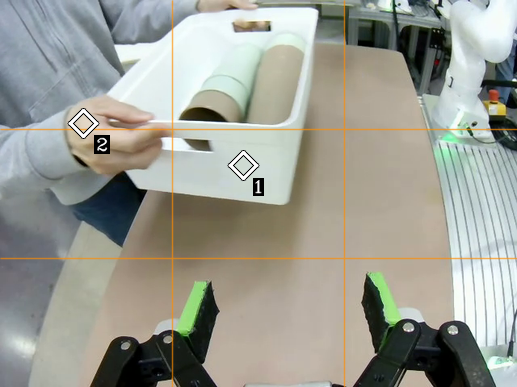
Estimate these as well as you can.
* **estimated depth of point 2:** 0.253m
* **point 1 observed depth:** 0.331m
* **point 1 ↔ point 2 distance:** 0.183m
